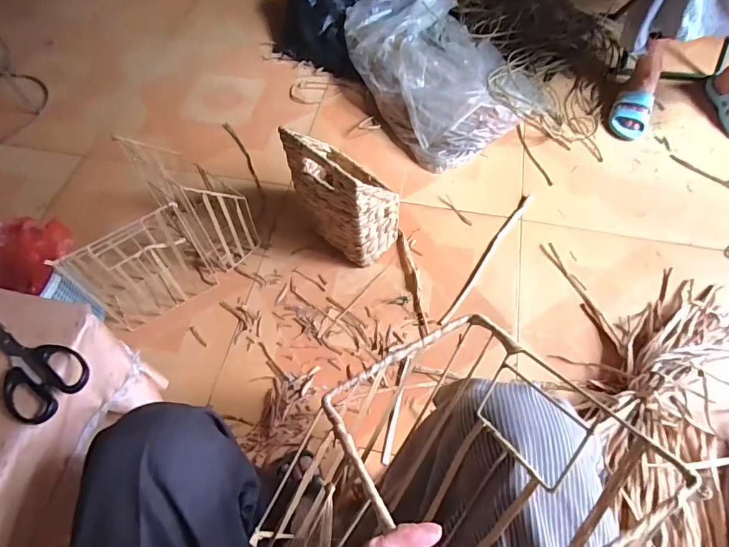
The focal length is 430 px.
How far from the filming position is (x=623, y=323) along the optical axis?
3.042 ft

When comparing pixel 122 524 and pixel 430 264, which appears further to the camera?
pixel 430 264

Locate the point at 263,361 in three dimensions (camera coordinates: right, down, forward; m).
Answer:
(-0.209, 0.182, 0.889)

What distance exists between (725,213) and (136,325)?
1.39 m

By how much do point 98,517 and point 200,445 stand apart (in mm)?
84

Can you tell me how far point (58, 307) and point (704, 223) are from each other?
1319 millimetres

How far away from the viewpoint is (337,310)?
94.9cm

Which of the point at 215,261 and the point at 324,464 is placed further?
the point at 215,261

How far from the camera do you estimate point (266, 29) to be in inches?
56.38

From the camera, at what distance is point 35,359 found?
444mm

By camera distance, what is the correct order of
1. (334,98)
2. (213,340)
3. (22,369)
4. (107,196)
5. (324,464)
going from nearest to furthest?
(22,369)
(324,464)
(213,340)
(107,196)
(334,98)

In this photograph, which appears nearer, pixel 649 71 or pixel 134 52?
pixel 649 71

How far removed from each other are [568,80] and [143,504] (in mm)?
1461

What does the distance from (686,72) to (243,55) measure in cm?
138.7

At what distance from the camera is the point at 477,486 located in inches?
14.44

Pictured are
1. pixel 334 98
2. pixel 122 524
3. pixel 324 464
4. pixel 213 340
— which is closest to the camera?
pixel 122 524

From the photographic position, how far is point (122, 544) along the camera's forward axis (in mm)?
314

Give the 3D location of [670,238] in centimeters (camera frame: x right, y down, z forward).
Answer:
(75.3, -8.6, 108.6)

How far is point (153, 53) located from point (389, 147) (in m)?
0.83

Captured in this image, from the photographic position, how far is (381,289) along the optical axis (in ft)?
3.20

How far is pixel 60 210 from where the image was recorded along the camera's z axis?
103.1 cm

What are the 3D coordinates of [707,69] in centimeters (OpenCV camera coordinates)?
(103.9, -61.8, 133.7)

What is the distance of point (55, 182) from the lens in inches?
44.20
